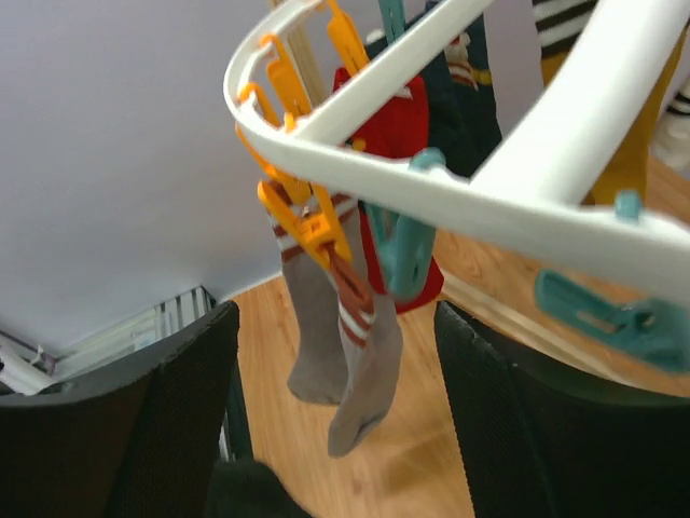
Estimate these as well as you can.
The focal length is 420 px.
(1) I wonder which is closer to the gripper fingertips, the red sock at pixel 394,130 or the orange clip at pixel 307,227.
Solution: The orange clip.
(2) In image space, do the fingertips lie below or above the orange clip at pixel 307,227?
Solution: Below.
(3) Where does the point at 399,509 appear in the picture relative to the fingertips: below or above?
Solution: Below.
